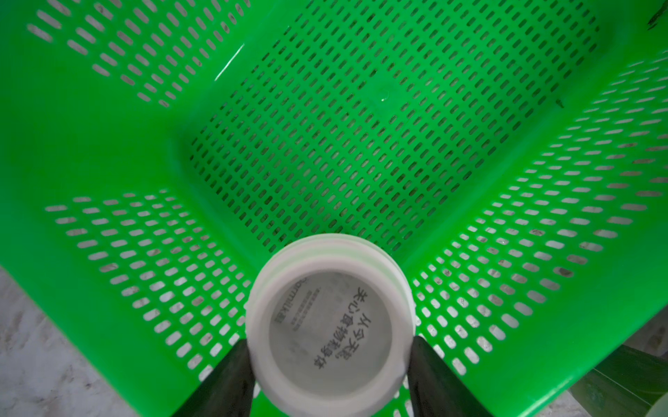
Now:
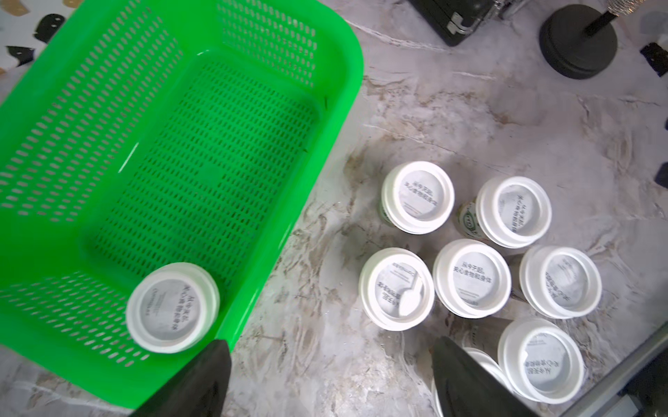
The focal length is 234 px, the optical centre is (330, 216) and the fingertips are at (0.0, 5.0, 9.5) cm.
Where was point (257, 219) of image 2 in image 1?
[434, 198]
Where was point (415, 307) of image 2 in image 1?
out of view
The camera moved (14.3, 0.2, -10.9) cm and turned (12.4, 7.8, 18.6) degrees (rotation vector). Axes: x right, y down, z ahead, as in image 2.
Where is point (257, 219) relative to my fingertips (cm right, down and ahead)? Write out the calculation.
In image 1: (434, 198)
Lens distortion: small
Corrected for the turn = (434, 198) rotated by (-12.4, -7.8, -18.6) degrees = (395, 222)
Shift in x = 395 − 257 = 138 px
Pixels from centre = 395 − 330 = 65 px
Depth = (focal length × move right − pixels from centre × move ahead) / shift = (234 × 14.3 − 65 × (-10.9)) / 138 = (3346.2 − (-708.5)) / 138 = 4054.7 / 138 = 29.4 cm
Right of the camera = (x − centre x) × depth / focal length = (257 − 330) × 29.4 / 234 = -9.2 cm
Down from the camera = (y − centre y) × depth / focal length = (219 − 216) × 29.4 / 234 = 0.4 cm
From the fingertips = (right, down, depth) − fingertips = (-9.2, 0.4, 29.4) − (0.0, 5.0, 9.5) = (-9.2, -4.6, 19.9) cm
Between the fingers? no
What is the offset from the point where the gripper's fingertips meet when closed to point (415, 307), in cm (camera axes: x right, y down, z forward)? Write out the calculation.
In image 1: out of view, so can't triangulate
Depth ≈ 21.9 cm
Right of the camera ≈ 8.0 cm
Down from the camera ≈ 8.0 cm
From the fingertips = (right, down, depth) − fingertips = (8.0, 8.0, 21.9) − (0.0, 5.0, 9.5) = (8.0, 3.0, 12.4) cm
Between the fingers? no
